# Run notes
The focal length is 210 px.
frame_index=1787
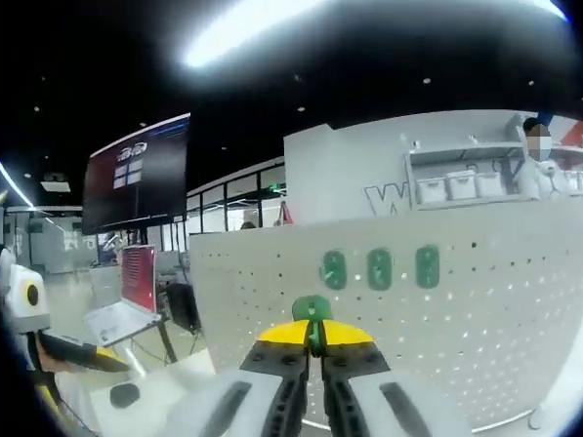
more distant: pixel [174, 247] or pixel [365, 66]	pixel [174, 247]
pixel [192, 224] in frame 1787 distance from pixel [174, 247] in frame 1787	0.88 m
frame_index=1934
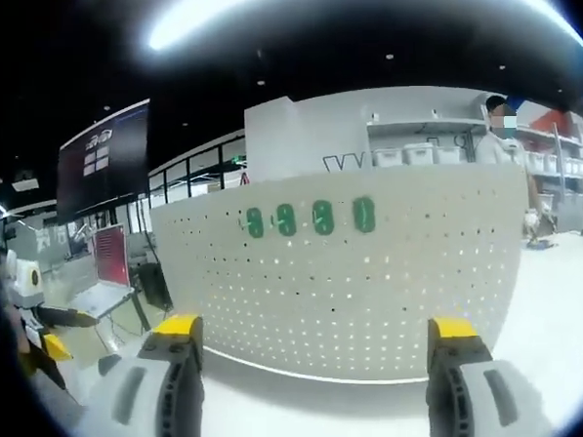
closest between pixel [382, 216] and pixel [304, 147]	pixel [382, 216]
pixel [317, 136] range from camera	2.70 m
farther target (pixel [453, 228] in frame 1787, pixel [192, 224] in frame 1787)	pixel [192, 224] in frame 1787
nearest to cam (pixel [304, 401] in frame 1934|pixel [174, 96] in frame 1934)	pixel [304, 401] in frame 1934
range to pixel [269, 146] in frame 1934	2.85 m
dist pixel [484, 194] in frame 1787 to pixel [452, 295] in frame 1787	2.13 m
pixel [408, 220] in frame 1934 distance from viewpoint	0.22 m
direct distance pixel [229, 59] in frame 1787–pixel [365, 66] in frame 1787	1.39 m
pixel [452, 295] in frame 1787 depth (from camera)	0.15 m
